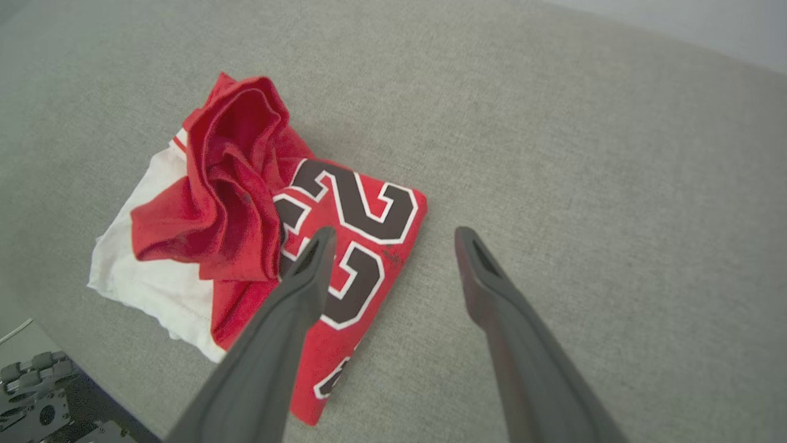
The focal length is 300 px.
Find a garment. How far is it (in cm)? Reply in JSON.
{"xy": [228, 223], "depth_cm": 15.6}
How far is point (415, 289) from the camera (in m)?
0.193
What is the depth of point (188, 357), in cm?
19.9
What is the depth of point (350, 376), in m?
0.182
